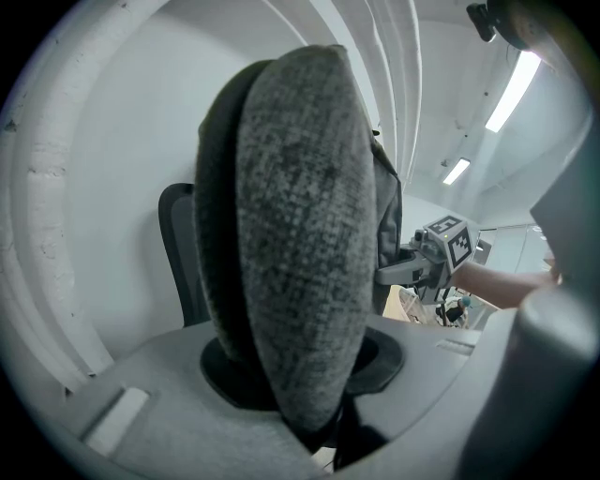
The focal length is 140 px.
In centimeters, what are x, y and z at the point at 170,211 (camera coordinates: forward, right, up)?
(31.3, -36.4, 7.6)

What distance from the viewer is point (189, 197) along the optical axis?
13.97 inches

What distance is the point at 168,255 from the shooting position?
320 millimetres

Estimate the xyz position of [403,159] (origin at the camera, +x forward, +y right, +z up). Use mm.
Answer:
(1420, 1315, 995)

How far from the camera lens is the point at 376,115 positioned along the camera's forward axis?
91.3 centimetres

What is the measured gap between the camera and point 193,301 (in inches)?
15.04

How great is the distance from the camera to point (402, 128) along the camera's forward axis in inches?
36.97

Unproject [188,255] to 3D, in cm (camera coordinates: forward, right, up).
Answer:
(37.9, -34.9, -5.4)

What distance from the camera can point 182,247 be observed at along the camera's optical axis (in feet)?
1.182

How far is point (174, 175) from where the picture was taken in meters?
0.348

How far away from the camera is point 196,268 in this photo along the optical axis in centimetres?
40.1

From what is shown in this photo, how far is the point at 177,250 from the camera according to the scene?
1.142 ft
